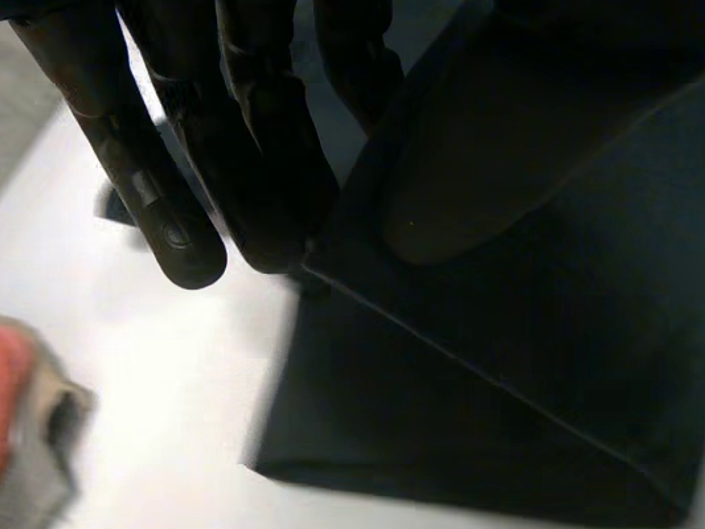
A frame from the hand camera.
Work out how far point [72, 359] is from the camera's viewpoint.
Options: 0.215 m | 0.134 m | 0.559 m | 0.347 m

0.347 m

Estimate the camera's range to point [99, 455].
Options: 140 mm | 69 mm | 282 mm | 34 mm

282 mm

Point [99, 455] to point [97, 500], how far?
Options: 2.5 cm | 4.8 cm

2.5 cm

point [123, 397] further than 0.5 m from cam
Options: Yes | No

No

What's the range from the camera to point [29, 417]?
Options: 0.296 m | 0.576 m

0.296 m

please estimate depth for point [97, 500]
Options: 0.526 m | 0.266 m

0.266 m

